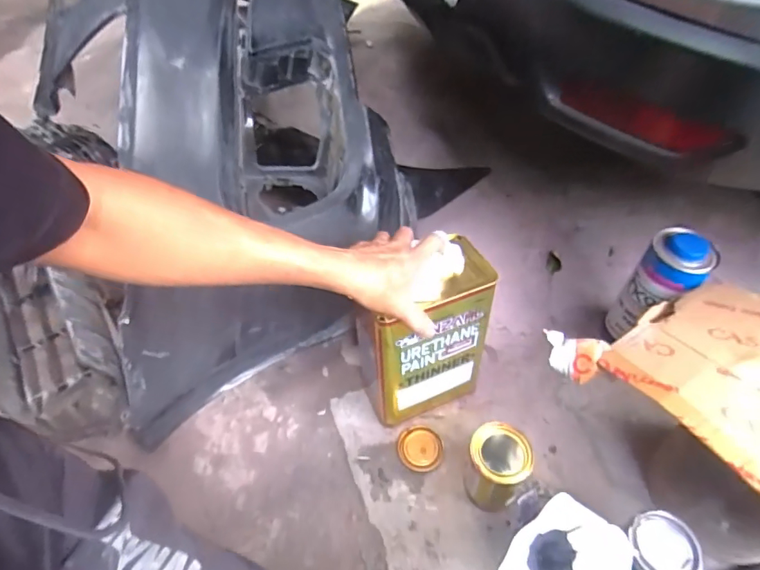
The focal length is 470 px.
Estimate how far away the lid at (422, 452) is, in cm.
69.7
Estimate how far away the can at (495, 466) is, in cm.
60.9
